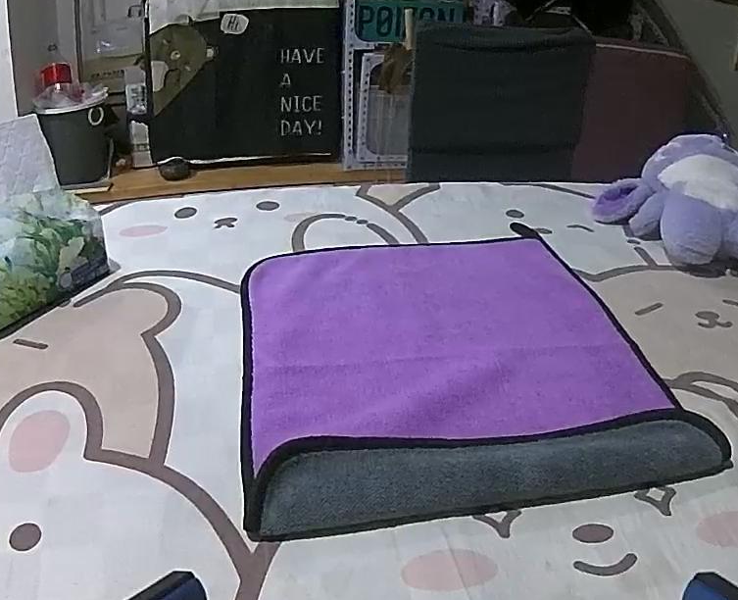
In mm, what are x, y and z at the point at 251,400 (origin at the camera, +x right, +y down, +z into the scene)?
(-78, 65, 476)

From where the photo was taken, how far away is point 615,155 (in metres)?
2.130

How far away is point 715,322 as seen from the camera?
59.1cm

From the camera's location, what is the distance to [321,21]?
7.129ft

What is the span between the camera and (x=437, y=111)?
1.402 m

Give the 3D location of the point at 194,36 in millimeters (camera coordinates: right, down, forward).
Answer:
(-554, -834, 2158)

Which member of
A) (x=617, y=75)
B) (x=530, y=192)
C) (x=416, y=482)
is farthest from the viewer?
(x=617, y=75)

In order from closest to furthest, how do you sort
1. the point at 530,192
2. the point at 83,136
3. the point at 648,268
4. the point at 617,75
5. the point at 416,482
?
the point at 416,482 < the point at 648,268 < the point at 530,192 < the point at 617,75 < the point at 83,136

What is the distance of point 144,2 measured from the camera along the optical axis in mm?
2102

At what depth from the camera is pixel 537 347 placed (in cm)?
54.1

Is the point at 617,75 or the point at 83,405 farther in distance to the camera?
the point at 617,75

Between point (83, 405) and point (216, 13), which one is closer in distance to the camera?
point (83, 405)

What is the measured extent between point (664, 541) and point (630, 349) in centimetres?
19.6

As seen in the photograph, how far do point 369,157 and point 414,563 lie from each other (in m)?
2.085

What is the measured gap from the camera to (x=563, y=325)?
0.570 meters

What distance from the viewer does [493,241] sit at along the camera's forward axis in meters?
0.699

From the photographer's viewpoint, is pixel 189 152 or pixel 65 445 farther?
pixel 189 152

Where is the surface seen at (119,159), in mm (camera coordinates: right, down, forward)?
(-856, -498, 2388)

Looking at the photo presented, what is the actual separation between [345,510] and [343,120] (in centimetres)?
207.4

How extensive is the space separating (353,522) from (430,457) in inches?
2.31

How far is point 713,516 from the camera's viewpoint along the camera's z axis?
0.389 meters

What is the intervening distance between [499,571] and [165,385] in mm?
268

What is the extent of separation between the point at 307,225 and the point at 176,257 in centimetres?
13.5
